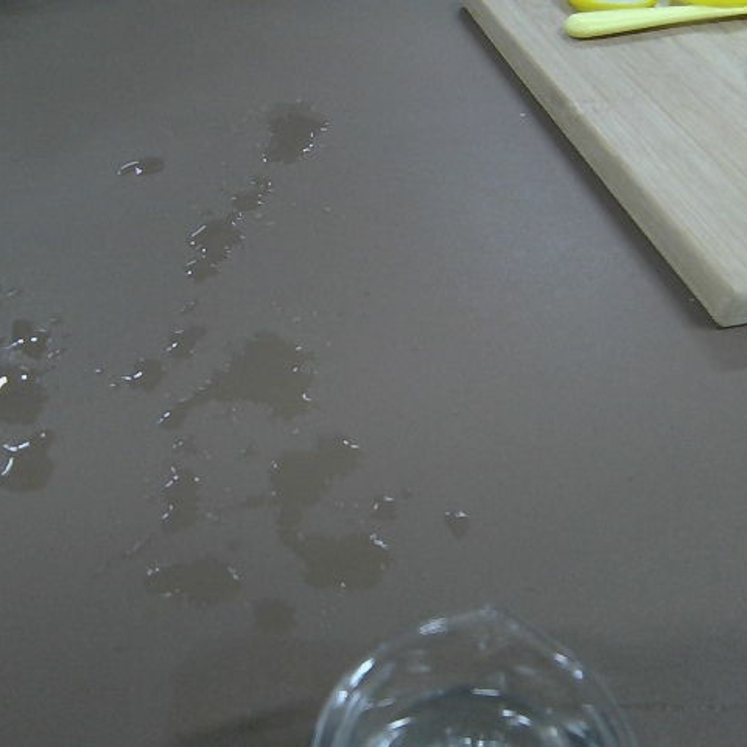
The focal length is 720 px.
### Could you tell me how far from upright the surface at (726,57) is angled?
90°

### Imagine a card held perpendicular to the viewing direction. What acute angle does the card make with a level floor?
43°

